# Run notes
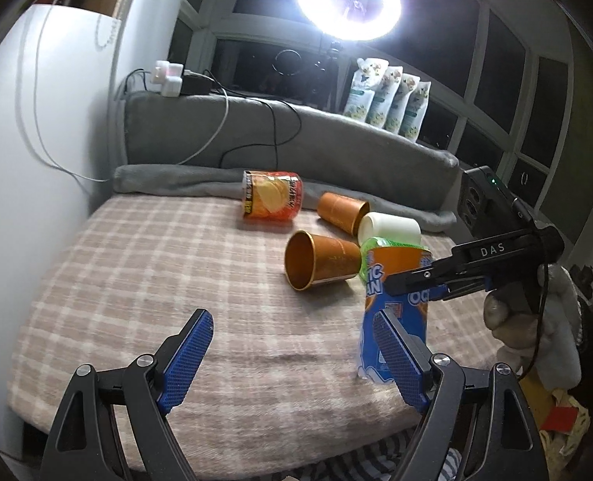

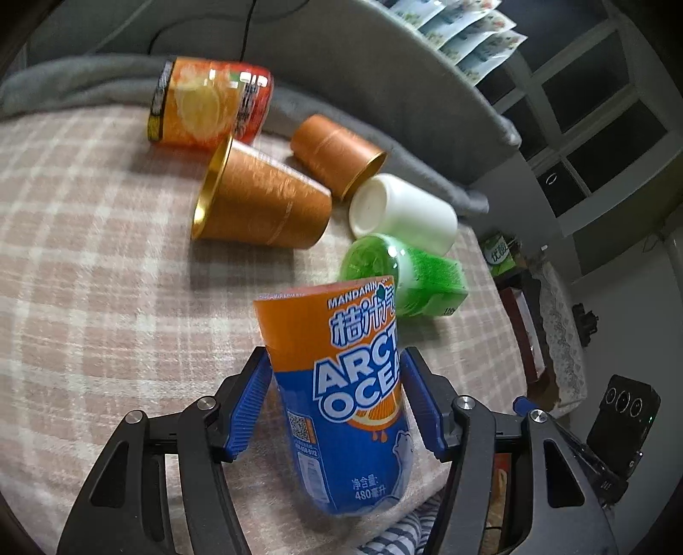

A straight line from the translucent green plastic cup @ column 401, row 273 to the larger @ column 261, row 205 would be 0.099 metres long.
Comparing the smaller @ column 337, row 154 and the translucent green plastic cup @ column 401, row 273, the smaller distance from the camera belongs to the translucent green plastic cup.
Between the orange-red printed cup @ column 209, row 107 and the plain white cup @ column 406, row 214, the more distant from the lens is the plain white cup.
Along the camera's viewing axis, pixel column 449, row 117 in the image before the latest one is 1.178 metres out.
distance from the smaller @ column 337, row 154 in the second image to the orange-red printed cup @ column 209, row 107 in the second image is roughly 0.124 metres
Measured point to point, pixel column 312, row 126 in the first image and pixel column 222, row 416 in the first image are 0.483 metres apart.
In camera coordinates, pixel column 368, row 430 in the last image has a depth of 0.091 metres.
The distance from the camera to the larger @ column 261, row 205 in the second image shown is 0.144 metres.
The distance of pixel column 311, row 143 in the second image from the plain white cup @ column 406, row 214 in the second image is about 0.115 metres.
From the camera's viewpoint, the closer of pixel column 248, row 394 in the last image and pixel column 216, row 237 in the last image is pixel column 248, row 394 in the last image.
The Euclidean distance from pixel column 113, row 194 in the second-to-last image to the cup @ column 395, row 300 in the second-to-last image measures 0.516 metres.
